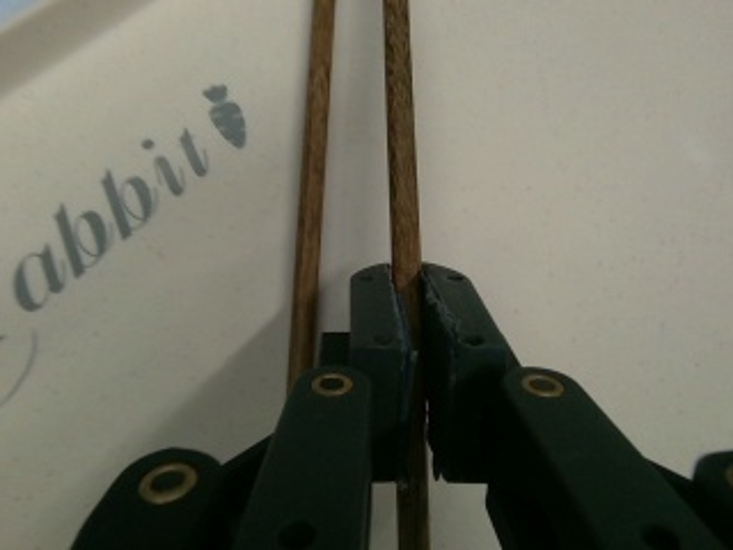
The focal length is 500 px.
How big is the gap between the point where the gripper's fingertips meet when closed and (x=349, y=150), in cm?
5.0

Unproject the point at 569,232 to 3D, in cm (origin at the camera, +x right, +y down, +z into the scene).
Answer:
(5.6, -1.2, 13.8)

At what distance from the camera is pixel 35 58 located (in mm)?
129

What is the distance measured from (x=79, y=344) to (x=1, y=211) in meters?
0.040

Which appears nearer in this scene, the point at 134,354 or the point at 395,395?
the point at 395,395

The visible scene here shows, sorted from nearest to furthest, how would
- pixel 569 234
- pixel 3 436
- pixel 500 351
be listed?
pixel 500 351
pixel 3 436
pixel 569 234

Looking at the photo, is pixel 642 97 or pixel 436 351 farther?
pixel 642 97

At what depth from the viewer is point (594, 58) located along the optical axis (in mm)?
161

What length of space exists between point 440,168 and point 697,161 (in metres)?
0.082

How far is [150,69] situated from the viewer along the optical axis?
0.452ft

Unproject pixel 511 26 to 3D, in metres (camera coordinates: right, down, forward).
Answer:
(0.047, -0.080, 0.161)

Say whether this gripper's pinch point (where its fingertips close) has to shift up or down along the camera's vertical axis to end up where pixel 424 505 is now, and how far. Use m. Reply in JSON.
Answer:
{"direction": "down", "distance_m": 0.032}

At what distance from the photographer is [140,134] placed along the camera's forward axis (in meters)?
0.131

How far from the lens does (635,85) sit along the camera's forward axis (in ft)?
0.523

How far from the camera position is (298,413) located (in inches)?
2.50

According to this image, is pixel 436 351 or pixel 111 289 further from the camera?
pixel 111 289

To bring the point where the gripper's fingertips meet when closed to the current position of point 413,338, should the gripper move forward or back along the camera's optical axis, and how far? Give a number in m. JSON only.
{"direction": "back", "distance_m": 0.022}

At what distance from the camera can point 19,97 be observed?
12.8cm

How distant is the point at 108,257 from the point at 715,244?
166 mm

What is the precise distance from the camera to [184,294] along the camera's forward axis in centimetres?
11.9

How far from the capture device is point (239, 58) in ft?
0.469

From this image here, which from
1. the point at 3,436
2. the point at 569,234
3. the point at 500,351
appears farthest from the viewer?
the point at 569,234

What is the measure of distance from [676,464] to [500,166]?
0.089 meters

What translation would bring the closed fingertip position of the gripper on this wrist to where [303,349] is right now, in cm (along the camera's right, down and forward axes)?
(-2.3, 1.0, 0.3)

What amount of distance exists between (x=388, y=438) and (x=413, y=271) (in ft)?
0.111

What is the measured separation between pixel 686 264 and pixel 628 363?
0.119 ft

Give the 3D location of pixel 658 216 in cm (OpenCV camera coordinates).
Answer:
(8.5, -1.7, 14.4)
